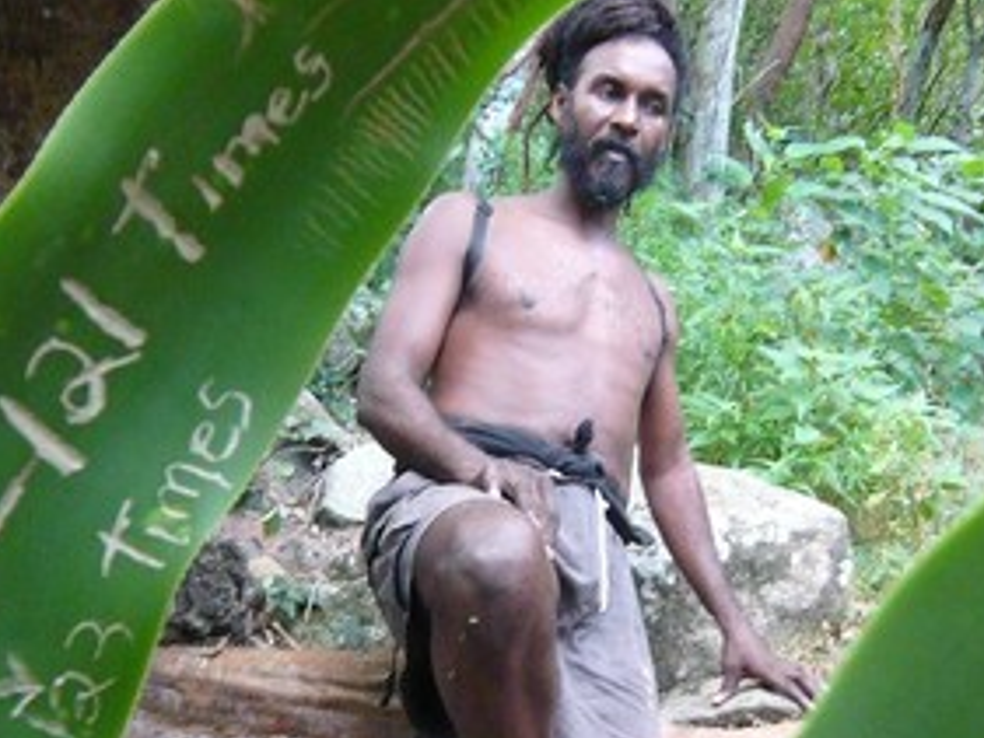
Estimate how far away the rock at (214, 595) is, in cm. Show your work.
Opposite edges: (216, 535), (215, 644)
Real span: about 18.0 cm
Span in pixels = sqrt((216 - 215)^2 + (644 - 535)^2) = 109 px
Focal length: about 1360 px
Distance from the camera = focal length * real span / span in pixels = 1360 * 18.0 / 109 = 224.6 cm
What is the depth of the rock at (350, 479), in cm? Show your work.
Opposite edges: (376, 443), (326, 523)
Real span: about 19.1 cm
Span in pixels = sqrt((376 - 326)^2 + (523 - 443)^2) = 94 px
Distance from the camera = focal length * real span / span in pixels = 1360 * 19.1 / 94 = 276.3 cm
